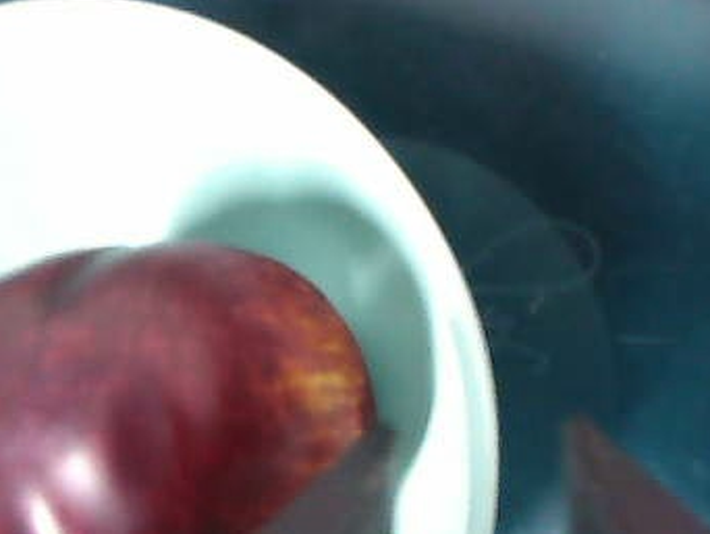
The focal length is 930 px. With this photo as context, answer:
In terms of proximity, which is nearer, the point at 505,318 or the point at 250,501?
the point at 250,501

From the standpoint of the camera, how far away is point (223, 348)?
125 millimetres

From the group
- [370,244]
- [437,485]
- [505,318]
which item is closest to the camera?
[437,485]

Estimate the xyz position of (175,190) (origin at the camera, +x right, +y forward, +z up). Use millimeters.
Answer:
(-29, 160, 13)

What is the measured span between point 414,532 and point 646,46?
3.49 inches

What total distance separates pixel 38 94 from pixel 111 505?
0.195 feet

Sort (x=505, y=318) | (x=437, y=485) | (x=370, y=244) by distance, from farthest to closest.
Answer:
(x=505, y=318)
(x=370, y=244)
(x=437, y=485)

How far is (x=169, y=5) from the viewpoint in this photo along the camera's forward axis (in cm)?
18.6

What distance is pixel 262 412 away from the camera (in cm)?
12.4

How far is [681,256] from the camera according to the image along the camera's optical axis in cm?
15.0

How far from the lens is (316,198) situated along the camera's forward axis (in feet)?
0.474

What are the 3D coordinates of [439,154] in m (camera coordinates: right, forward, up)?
(0.015, 0.166, 0.020)

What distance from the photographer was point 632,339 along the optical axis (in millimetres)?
152

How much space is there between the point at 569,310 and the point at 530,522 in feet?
0.119

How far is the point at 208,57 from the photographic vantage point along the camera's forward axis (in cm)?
12.8

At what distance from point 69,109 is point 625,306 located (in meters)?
0.092

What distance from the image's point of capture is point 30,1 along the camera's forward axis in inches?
7.77

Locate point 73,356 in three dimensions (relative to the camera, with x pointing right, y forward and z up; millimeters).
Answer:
(-35, 124, -11)

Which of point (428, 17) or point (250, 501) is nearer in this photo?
point (250, 501)

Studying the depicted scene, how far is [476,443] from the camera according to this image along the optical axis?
0.107 meters

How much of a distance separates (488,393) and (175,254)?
50 mm

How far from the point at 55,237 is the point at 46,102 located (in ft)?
0.107

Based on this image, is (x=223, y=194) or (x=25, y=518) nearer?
(x=25, y=518)
